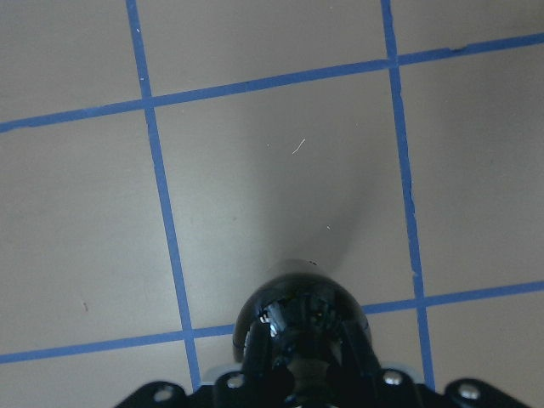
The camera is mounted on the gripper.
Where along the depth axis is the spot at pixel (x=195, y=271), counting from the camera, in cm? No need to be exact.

Roughly 40 cm.

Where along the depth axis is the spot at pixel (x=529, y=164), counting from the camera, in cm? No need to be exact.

Roughly 38 cm.

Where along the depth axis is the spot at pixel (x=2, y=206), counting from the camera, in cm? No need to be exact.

Roughly 40 cm.

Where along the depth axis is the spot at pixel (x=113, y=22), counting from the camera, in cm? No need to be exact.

Roughly 38 cm.

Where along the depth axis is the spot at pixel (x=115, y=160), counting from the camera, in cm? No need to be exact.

Roughly 40 cm.

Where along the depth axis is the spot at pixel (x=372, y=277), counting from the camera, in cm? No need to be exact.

Roughly 40 cm.

